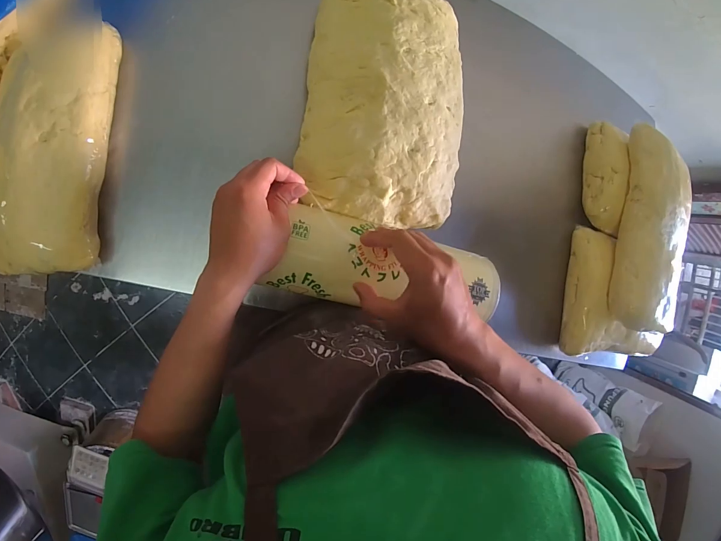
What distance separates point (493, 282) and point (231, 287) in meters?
0.30

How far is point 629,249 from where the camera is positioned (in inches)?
18.88

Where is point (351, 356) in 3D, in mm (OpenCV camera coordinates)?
(-8, 71, 304)

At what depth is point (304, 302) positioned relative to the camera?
475mm

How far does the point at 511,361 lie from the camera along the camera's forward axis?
1.096 feet

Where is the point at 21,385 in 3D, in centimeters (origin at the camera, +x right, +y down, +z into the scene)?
(-146.2, 46.2, 103.8)

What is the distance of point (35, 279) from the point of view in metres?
1.04

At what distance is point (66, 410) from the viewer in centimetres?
105.6

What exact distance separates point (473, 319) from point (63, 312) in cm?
147.2

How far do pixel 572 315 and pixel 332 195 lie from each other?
43.4 centimetres

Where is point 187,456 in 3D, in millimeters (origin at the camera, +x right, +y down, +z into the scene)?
(-161, 173, 288)

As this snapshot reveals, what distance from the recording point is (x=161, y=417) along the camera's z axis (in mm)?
290

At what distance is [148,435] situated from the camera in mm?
286

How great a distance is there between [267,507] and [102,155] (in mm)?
423

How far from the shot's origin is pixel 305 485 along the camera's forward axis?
0.18 meters

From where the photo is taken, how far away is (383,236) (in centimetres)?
34.7
